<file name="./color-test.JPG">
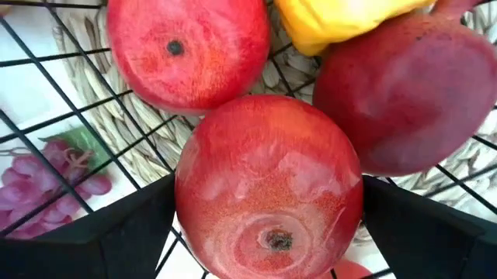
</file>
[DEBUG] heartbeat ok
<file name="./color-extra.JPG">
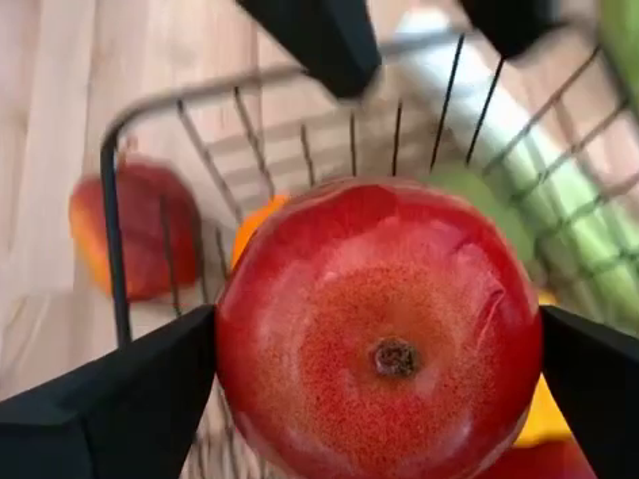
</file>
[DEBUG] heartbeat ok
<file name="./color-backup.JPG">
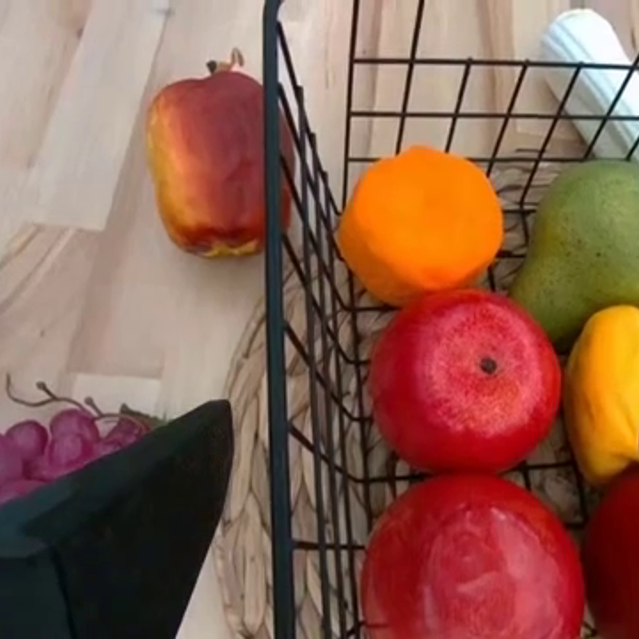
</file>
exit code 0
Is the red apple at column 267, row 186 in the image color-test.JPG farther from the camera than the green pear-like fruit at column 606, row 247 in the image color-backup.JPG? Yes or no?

No

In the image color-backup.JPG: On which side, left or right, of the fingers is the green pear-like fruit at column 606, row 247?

right

